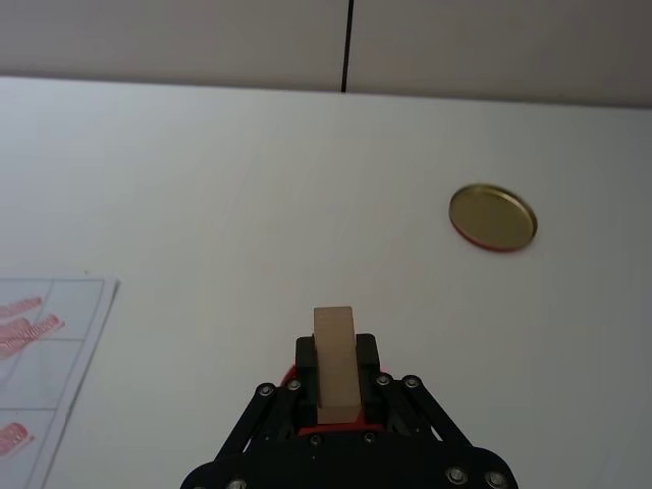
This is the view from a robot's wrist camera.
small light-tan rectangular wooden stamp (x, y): column 334, row 345
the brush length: not visible
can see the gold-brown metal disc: true
